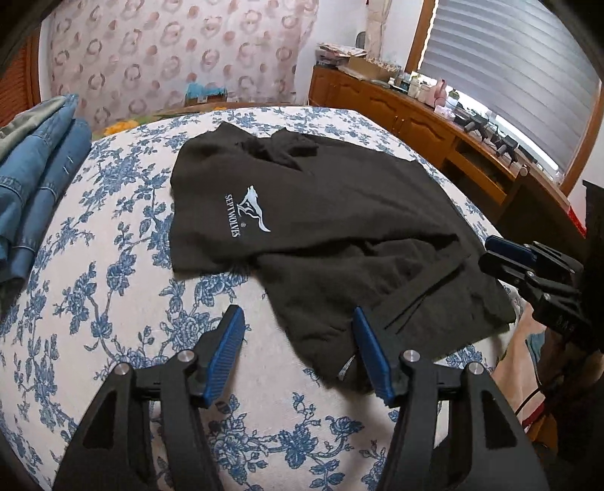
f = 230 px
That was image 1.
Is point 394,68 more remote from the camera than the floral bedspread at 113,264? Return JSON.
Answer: {"answer": true}
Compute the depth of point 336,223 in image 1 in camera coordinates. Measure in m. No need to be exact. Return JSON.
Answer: {"answer_m": 0.15}
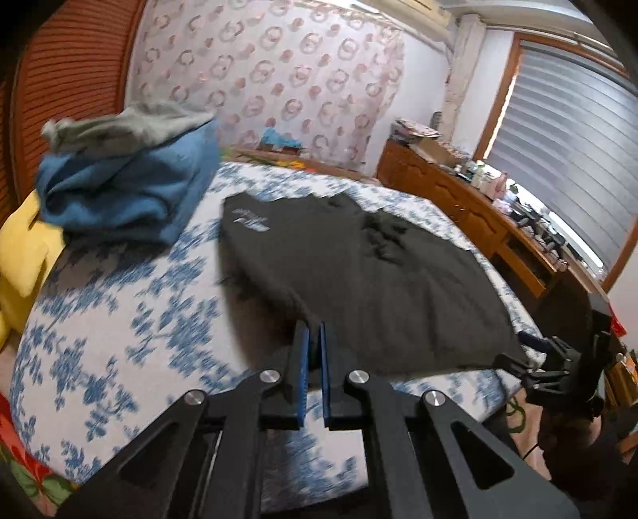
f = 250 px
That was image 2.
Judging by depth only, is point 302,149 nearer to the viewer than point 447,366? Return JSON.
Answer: {"answer": false}
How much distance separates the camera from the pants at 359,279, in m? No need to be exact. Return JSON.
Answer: {"answer_m": 0.23}
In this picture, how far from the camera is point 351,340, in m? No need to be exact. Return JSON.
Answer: {"answer_m": 0.18}
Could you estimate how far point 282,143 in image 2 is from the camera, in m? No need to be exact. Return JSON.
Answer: {"answer_m": 1.81}
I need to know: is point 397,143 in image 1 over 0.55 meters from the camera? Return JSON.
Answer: {"answer": false}
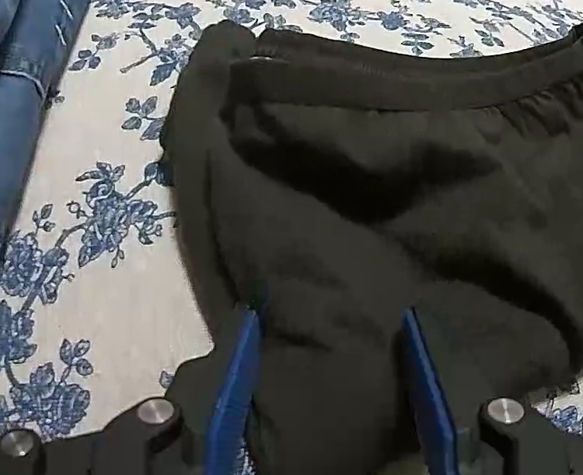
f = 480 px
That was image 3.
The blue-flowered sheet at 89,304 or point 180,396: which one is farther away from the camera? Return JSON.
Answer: {"answer": "blue-flowered sheet at 89,304"}
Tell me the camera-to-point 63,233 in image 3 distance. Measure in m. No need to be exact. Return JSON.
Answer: {"answer_m": 0.15}
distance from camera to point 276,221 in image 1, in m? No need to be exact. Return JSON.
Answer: {"answer_m": 0.15}
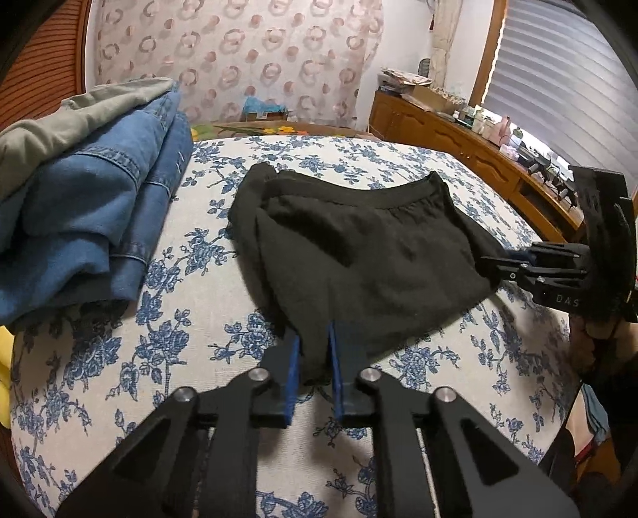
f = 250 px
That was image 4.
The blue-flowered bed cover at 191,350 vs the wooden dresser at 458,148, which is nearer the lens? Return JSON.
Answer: {"answer": "blue-flowered bed cover"}
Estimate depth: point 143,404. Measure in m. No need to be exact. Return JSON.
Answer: {"answer_m": 0.09}
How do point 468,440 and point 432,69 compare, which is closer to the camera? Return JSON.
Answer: {"answer": "point 468,440"}
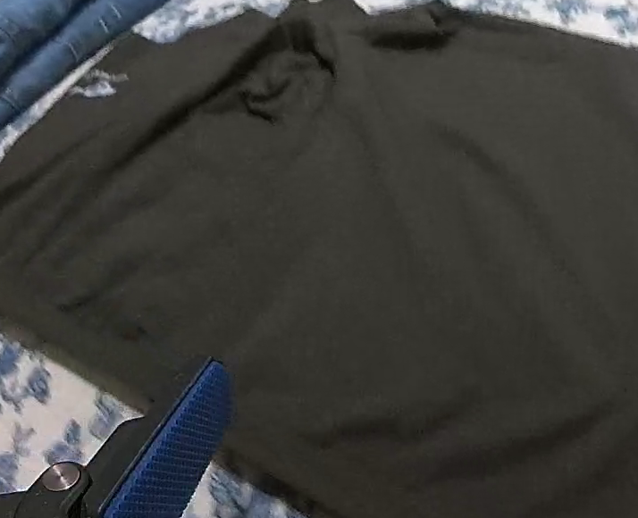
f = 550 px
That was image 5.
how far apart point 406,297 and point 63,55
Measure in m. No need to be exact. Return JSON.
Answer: {"answer_m": 0.38}
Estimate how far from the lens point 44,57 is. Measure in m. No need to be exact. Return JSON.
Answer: {"answer_m": 0.39}
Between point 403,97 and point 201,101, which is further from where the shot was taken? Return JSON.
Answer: {"answer": "point 201,101"}
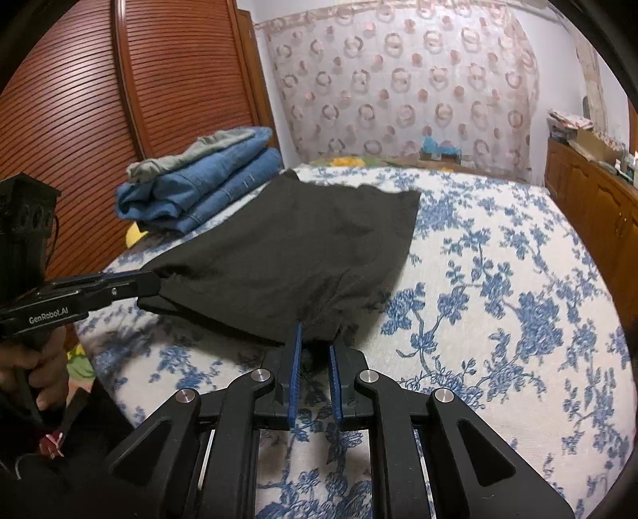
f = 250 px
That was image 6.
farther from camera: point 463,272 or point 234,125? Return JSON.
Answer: {"answer": "point 234,125"}
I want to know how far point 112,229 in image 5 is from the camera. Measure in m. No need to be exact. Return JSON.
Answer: {"answer_m": 0.23}
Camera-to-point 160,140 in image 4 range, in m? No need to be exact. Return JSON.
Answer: {"answer_m": 0.15}
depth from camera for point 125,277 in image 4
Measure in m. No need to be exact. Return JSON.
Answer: {"answer_m": 0.11}
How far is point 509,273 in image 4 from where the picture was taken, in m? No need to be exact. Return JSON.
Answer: {"answer_m": 0.16}
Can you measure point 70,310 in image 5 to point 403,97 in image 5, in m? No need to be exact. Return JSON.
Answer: {"answer_m": 0.17}
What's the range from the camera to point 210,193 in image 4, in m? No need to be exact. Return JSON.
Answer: {"answer_m": 0.20}
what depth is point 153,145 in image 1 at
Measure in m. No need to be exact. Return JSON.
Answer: {"answer_m": 0.23}
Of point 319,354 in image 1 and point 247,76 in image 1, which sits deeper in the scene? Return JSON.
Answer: {"answer": "point 247,76 in image 1"}
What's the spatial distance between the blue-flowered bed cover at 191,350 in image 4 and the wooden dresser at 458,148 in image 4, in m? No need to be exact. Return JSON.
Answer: {"answer_m": 1.66}
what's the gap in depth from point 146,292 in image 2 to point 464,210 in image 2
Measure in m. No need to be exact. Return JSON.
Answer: {"answer_m": 1.19}
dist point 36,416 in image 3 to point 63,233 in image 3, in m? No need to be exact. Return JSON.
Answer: {"answer_m": 0.06}
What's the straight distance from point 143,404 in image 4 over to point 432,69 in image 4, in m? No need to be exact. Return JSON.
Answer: {"answer_m": 2.38}
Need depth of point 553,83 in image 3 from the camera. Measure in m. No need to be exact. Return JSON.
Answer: {"answer_m": 0.18}
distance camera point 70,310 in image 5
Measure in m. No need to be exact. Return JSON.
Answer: {"answer_m": 0.21}
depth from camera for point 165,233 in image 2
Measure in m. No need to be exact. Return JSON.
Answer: {"answer_m": 0.19}
